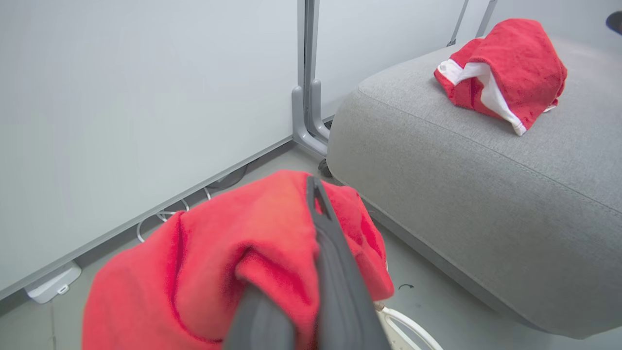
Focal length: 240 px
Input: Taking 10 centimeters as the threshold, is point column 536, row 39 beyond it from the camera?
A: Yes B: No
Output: A: Yes
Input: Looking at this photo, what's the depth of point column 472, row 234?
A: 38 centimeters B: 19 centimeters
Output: A: 38 centimeters
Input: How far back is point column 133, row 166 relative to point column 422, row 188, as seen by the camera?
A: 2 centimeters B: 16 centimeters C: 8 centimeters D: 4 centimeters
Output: C: 8 centimeters
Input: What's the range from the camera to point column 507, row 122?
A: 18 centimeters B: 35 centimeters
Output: B: 35 centimeters
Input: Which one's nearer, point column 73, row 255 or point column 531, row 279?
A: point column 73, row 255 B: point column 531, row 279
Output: B: point column 531, row 279
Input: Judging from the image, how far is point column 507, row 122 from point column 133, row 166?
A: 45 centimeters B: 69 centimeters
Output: B: 69 centimeters
